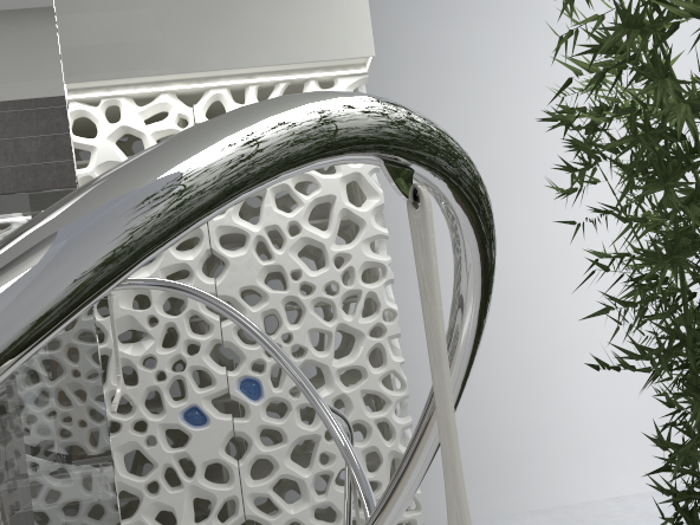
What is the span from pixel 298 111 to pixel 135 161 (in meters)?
0.15

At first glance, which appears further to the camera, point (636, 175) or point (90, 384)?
point (90, 384)

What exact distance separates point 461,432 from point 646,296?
4070 millimetres

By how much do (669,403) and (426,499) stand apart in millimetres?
3878

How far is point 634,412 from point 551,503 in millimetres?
1008

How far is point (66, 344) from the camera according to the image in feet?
12.0

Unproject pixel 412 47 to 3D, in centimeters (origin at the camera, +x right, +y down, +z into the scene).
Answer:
(50, -171, 841)

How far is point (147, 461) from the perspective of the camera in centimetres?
701

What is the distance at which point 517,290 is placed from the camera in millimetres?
8366

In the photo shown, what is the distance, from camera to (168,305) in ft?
26.8

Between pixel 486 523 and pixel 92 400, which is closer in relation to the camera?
pixel 92 400

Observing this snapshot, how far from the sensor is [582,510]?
26.3 ft

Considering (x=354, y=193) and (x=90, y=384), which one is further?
(x=354, y=193)

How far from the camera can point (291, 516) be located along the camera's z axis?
232 inches

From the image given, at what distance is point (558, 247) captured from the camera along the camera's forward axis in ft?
27.6

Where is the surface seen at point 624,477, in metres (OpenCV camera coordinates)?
(2.24, 1.75, 8.34)

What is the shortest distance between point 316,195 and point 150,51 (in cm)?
118

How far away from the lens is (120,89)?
5917 millimetres

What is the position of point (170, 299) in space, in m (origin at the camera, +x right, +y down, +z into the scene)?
(-1.18, 0.25, 7.06)

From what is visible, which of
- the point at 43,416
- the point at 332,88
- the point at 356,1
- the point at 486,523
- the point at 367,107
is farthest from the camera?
the point at 486,523

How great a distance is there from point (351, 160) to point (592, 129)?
3349mm

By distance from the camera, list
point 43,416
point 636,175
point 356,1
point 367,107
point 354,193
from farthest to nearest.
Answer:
1. point 354,193
2. point 356,1
3. point 43,416
4. point 636,175
5. point 367,107

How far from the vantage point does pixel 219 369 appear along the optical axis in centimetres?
594
